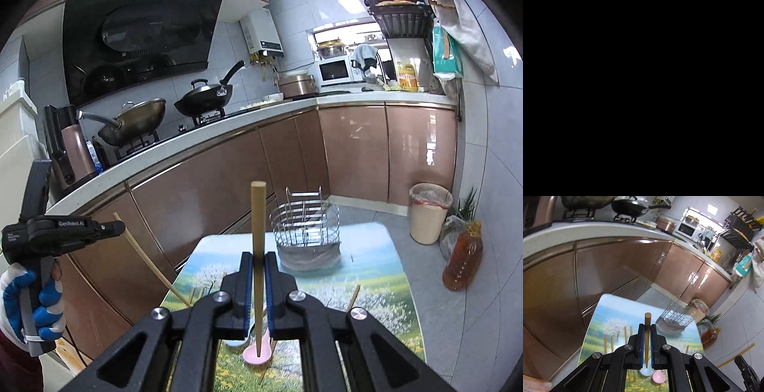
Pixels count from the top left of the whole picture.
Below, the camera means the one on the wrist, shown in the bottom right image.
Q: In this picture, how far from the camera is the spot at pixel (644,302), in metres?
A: 1.265
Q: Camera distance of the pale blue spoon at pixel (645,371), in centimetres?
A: 28.3
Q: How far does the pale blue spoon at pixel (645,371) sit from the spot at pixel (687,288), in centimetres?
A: 121.8
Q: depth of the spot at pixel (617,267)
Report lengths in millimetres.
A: 509
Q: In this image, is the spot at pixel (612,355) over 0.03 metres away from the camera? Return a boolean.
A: True
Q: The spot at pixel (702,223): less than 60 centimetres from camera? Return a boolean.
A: False
